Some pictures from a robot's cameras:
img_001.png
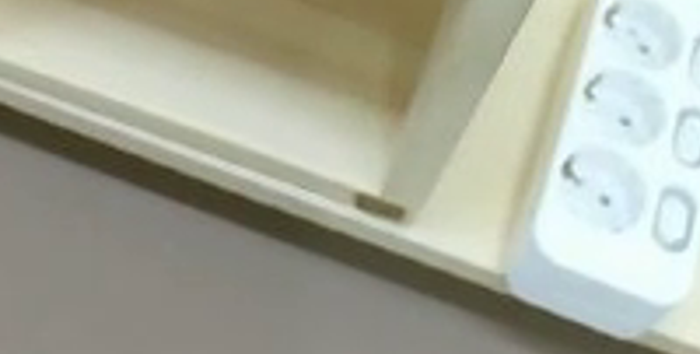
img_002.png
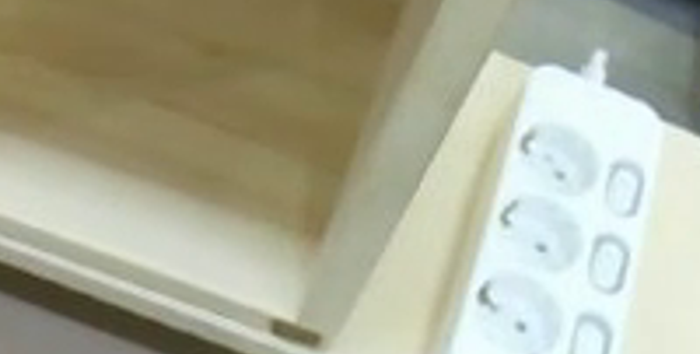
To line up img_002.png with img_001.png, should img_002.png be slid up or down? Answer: Up.
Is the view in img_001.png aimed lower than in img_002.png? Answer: Yes.
